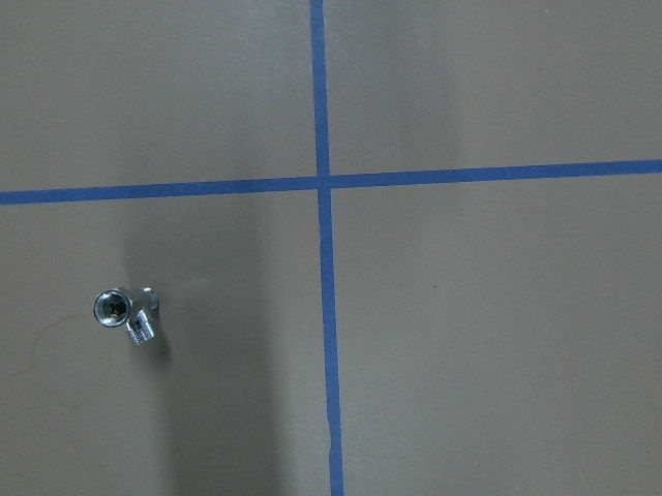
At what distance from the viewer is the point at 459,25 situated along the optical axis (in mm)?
368

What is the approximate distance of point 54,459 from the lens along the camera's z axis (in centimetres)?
36.8

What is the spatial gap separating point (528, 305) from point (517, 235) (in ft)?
0.180

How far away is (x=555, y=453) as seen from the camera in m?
0.368

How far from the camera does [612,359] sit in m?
0.368

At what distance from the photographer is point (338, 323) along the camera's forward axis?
1.208 feet

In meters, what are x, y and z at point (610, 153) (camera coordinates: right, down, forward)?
(0.216, -0.072, 0.368)

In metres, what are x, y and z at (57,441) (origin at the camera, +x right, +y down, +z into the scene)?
(-0.212, 0.152, 0.368)

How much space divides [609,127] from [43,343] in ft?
1.537

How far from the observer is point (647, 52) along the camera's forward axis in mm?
368

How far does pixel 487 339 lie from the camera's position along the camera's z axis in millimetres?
368

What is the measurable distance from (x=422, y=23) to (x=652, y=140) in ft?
0.654

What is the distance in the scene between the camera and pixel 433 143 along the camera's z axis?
0.368 meters

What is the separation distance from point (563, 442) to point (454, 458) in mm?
85

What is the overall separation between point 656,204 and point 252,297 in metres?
0.320

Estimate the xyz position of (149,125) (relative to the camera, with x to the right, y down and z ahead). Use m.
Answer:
(-0.141, -0.094, 0.369)

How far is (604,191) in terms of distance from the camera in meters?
0.368

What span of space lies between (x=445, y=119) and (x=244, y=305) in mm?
211
